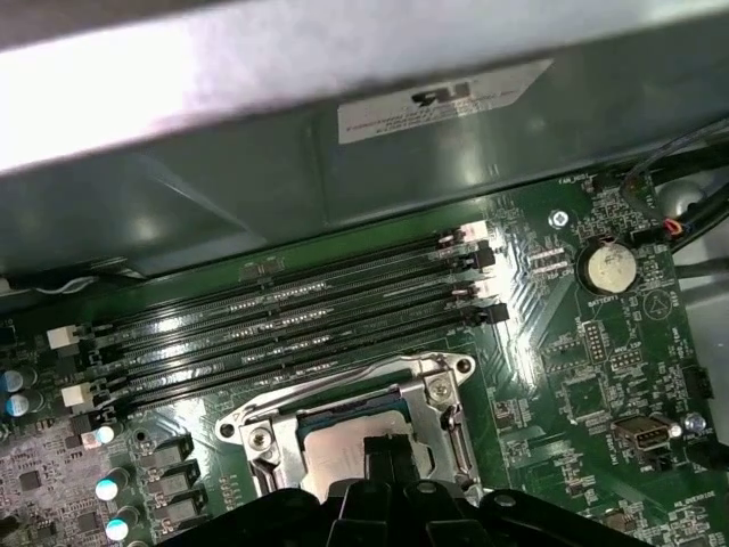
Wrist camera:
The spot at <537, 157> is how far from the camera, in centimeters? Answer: 13.2 cm
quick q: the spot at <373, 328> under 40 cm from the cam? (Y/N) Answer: Y
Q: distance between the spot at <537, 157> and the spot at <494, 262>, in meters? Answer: 0.043 m
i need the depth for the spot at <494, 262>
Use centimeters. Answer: 16.2 cm
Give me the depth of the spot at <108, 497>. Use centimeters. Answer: 16.1 cm
